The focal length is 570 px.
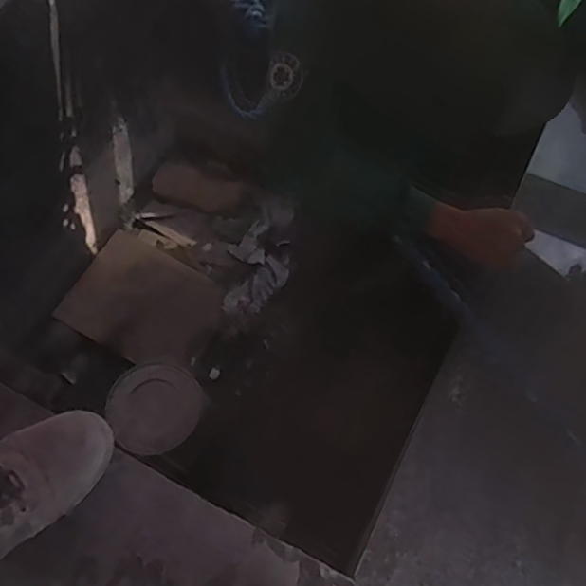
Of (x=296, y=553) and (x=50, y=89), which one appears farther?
(x=50, y=89)

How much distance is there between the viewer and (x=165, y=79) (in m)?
2.002

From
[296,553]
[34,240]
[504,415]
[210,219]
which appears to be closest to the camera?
[296,553]

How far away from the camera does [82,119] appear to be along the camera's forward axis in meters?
1.689

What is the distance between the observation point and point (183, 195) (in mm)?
2231

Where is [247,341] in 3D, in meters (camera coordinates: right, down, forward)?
(-0.161, 0.174, 2.028)

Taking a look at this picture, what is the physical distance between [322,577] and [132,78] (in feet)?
5.470

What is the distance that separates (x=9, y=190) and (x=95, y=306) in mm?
600

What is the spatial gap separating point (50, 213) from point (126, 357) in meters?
0.572

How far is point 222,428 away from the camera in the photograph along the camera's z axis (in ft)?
6.590

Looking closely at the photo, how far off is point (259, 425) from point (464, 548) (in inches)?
55.81

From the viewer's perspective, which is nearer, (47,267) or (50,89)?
(50,89)

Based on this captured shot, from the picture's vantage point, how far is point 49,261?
1856 mm

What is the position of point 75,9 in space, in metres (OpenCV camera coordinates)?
(-0.561, -0.732, 1.464)

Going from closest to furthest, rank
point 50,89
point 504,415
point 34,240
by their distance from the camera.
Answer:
point 504,415, point 50,89, point 34,240

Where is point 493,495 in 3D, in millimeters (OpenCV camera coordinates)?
(241, 244, 684)

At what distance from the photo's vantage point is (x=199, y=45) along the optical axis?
2.041 metres

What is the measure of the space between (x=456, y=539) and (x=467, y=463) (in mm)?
89

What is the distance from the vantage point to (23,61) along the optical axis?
138.3 centimetres

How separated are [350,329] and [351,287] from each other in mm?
147

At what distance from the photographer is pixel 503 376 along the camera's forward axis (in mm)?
737

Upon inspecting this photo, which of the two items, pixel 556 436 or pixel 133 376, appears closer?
pixel 556 436

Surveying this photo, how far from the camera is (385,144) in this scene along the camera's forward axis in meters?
1.936
